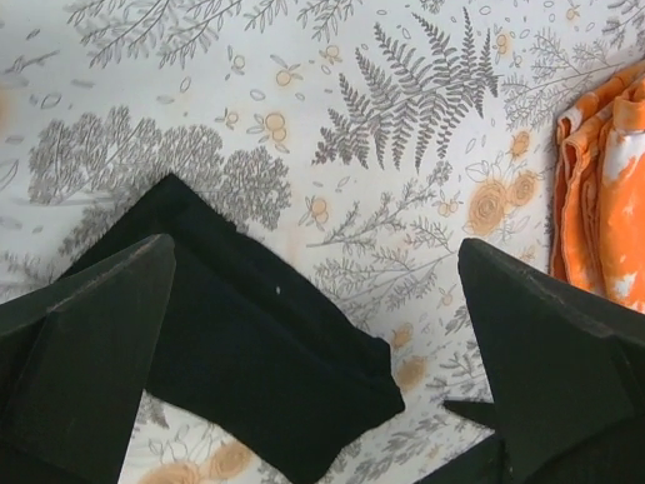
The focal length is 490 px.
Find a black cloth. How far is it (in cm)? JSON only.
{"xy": [259, 355], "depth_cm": 28.1}
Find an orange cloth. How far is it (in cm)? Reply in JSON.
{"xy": [643, 174], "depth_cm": 38.4}
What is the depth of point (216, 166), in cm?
25.8
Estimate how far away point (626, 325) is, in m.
0.081
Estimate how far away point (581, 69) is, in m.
0.397
